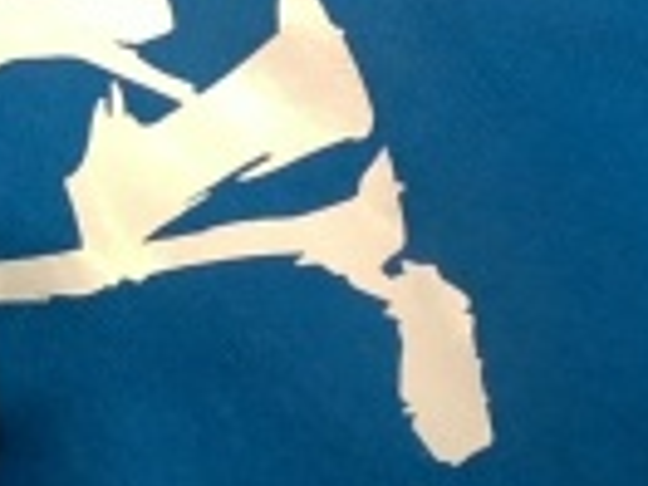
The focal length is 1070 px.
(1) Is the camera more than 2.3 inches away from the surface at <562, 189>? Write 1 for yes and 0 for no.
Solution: 1
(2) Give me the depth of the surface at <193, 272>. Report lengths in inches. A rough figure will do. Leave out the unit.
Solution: 4
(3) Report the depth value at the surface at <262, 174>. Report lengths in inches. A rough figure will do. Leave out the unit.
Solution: 4
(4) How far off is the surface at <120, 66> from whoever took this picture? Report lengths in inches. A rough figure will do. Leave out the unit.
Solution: 4
